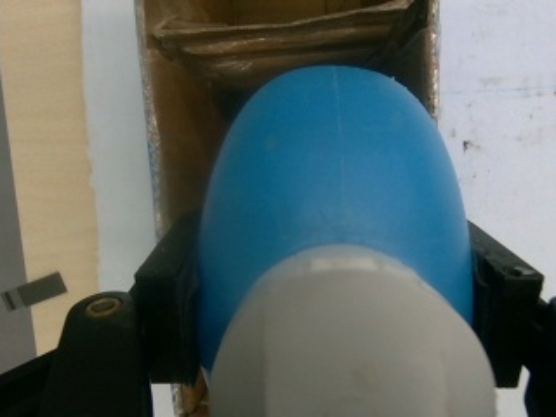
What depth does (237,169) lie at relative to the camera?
0.081 metres

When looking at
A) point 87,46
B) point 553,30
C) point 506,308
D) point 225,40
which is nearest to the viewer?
point 506,308

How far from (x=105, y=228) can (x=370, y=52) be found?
262 millimetres

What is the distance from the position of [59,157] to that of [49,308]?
0.465 ft

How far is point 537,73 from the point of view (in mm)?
280

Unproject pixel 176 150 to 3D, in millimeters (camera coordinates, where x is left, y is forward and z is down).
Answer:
(42, 156, -24)

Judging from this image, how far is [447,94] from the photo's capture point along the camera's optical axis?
0.940 ft

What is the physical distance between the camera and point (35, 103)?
326 mm

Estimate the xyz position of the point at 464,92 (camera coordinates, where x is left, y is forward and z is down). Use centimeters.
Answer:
(-14.2, 28.6, -8.8)

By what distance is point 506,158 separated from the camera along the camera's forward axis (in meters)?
0.289

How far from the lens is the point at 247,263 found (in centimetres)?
7.3

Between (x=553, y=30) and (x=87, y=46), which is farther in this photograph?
(x=87, y=46)

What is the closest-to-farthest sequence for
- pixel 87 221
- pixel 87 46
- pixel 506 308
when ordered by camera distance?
pixel 506 308, pixel 87 46, pixel 87 221

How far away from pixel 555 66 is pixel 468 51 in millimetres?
65

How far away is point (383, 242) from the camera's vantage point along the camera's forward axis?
7.0cm

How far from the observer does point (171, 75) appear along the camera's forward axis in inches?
6.08

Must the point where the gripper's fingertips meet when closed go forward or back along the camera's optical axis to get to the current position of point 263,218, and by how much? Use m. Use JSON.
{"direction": "back", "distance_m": 0.040}

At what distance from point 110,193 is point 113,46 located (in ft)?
0.397

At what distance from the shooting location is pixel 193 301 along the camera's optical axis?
0.258 ft

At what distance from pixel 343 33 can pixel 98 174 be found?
0.819 ft

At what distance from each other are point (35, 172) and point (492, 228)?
15.37 inches

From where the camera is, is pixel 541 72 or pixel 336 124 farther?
pixel 541 72

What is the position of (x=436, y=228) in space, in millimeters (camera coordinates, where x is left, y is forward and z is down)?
(-32, 76, 4)

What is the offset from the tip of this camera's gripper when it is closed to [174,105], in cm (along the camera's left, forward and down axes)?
(5.3, 4.4, -5.1)

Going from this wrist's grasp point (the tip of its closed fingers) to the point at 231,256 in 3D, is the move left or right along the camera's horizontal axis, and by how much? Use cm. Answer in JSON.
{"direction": "left", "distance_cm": 1.9}

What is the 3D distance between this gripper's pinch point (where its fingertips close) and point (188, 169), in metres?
0.078

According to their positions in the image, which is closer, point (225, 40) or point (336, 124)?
point (336, 124)
